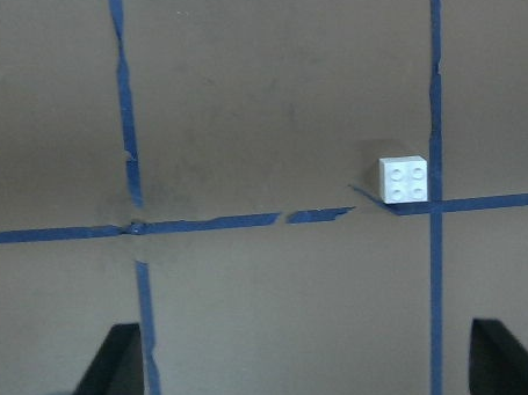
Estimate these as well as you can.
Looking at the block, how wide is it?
3.6 centimeters.
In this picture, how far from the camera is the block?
40.7 centimeters.
